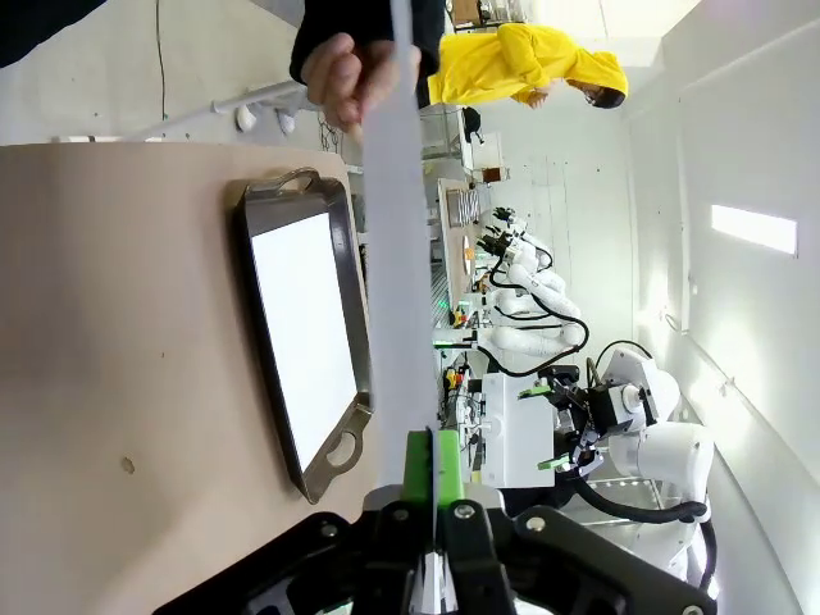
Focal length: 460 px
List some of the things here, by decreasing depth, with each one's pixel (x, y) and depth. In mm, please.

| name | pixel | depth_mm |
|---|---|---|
| white paper sheet | [296, 269] | 564 |
| dark brown tray | [267, 205] | 498 |

